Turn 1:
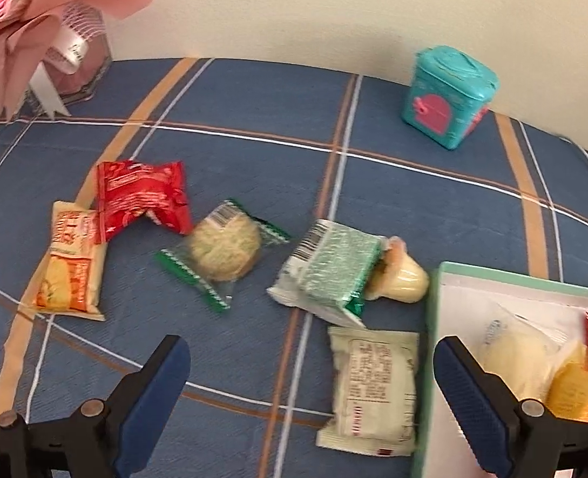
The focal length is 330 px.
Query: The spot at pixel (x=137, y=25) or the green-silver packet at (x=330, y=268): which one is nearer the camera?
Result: The green-silver packet at (x=330, y=268).
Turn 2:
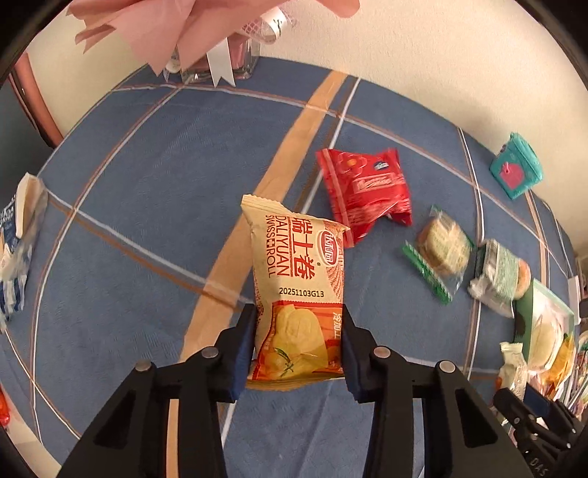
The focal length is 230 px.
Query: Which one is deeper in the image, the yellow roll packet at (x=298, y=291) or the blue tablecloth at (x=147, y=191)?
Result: The blue tablecloth.
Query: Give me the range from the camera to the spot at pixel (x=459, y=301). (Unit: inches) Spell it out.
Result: Seven inches.
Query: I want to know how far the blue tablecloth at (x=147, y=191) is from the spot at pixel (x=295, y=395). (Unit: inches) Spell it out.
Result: Eight inches.
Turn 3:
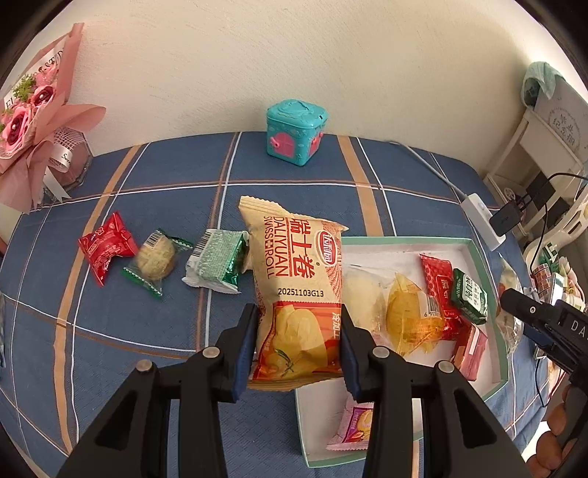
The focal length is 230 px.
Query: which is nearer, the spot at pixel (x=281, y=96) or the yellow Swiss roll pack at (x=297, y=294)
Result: The yellow Swiss roll pack at (x=297, y=294).
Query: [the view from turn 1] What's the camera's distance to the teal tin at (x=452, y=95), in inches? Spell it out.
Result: Eleven inches.
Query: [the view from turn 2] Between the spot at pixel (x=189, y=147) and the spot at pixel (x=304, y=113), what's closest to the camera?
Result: The spot at pixel (x=189, y=147).
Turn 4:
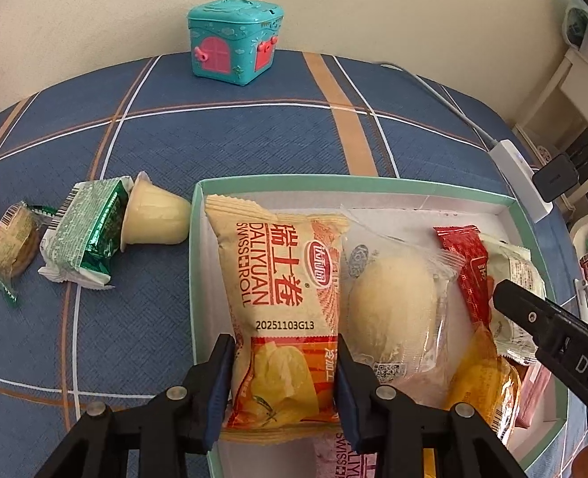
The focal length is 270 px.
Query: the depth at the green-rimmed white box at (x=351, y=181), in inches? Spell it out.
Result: Seven inches.
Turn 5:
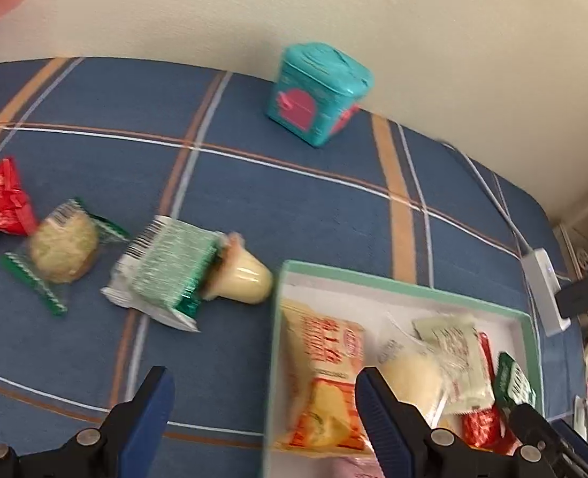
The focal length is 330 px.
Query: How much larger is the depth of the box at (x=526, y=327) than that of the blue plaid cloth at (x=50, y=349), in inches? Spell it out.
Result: Five inches.
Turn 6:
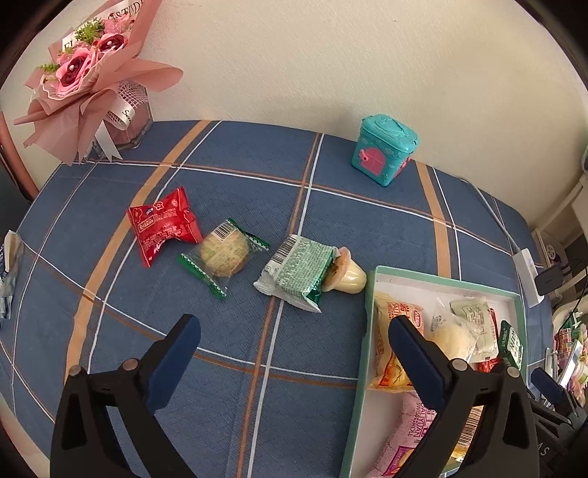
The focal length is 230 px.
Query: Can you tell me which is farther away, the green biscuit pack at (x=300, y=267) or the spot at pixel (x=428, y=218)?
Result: The spot at pixel (x=428, y=218).
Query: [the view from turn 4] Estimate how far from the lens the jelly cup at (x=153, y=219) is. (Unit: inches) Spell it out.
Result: Five inches.
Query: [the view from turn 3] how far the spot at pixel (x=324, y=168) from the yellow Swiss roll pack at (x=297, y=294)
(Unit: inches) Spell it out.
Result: Twelve inches.
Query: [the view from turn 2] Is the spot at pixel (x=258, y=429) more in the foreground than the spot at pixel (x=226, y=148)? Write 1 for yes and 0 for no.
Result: 1
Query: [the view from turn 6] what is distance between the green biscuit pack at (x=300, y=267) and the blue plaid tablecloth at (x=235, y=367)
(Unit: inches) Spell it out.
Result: Four inches.
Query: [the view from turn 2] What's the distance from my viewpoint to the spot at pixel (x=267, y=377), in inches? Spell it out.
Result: Three inches.
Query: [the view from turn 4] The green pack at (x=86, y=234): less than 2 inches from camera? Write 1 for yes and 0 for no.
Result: 0
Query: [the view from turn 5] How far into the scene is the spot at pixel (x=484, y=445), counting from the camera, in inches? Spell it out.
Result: Eight inches.
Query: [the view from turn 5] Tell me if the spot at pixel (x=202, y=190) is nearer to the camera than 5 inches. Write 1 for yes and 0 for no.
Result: 0
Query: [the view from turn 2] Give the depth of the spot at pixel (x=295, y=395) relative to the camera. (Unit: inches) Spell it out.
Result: Five inches.
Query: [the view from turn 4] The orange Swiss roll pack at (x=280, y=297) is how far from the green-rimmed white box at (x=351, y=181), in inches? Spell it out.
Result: Four inches.
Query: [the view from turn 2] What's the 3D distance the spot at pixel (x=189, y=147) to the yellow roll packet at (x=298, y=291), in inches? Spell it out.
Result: Seven inches.
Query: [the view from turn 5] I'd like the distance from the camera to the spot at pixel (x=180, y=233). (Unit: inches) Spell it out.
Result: Eight inches.
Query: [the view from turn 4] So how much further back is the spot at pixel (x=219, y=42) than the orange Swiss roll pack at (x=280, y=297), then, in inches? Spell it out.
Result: Four inches.
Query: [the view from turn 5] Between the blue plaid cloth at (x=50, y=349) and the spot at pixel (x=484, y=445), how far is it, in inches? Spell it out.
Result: Fourteen inches.
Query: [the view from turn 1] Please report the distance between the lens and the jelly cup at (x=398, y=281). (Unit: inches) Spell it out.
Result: Eight inches.
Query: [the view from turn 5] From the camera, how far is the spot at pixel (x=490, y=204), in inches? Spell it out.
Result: Sixteen inches.
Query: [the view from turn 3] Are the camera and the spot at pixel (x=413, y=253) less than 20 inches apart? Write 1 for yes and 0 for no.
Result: 1
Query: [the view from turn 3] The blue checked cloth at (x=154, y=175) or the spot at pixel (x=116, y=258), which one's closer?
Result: The spot at pixel (x=116, y=258).
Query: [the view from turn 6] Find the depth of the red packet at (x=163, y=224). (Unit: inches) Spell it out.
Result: Eight inches.
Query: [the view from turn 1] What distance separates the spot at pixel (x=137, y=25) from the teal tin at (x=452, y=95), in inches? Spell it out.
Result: Seventeen inches.
